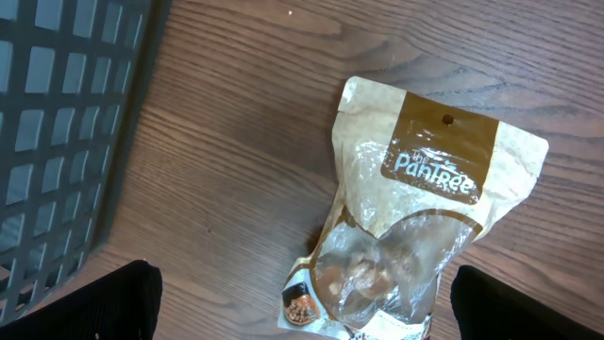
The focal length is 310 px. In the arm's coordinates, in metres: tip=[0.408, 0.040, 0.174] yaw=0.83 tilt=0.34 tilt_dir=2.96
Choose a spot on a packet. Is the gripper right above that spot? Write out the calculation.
Packet: pixel (439, 165)
Spot straight below the gripper: (337, 180)
Offset right in the image: about 0.072 m
Offset up in the image: about 0.019 m
Image right, in the arm's axes = (cos(yaw), sin(yaw)) = (cos(0.83), sin(0.83)) = (0.675, 0.738)
Image up, in the arm's axes = (-sin(yaw), cos(yaw)) = (-0.738, 0.675)
Move = offset right * image right + offset up * image up = 0.072 * (0.675, 0.738) + 0.019 * (-0.738, 0.675) = (0.035, 0.066) m
Target = tip + move = (0.408, 0.040) + (0.035, 0.066) = (0.443, 0.106) m
Length of the move = sqrt(0.035^2 + 0.066^2) = 0.075 m
Lined up (within 0.02 m)? 0.075 >= 0.02, so no
